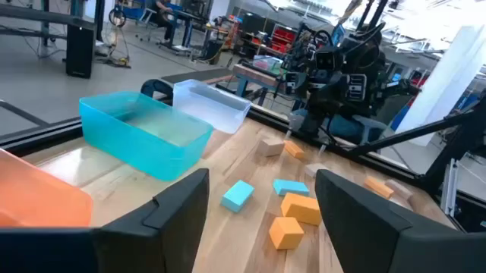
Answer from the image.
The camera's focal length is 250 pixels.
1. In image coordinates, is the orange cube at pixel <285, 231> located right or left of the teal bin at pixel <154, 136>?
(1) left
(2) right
(2) right
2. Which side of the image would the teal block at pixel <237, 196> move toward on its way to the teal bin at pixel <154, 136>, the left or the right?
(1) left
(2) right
(1) left
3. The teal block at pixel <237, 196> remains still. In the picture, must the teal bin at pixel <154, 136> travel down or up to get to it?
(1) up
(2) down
(2) down
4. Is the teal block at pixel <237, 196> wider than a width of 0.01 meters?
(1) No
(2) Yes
(2) Yes
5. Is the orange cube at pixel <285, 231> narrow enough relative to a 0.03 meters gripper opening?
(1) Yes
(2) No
(2) No
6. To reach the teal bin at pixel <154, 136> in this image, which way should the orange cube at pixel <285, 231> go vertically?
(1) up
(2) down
(1) up
